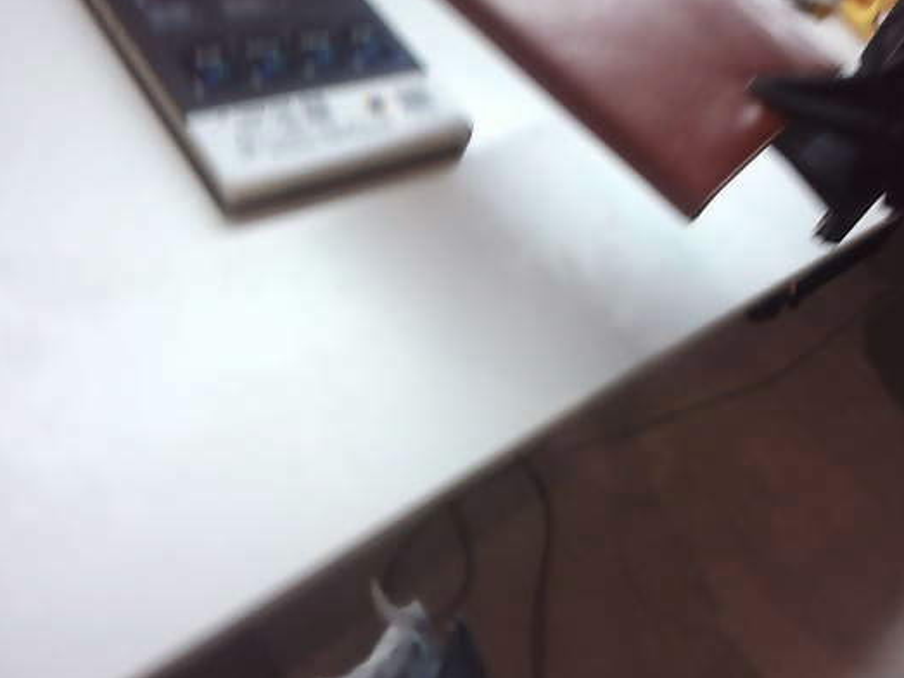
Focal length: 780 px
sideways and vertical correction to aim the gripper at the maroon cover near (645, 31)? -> Move the gripper 8.0 cm to the right and 1.3 cm up.
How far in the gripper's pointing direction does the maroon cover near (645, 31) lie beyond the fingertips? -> 39.2 cm from the fingertips.
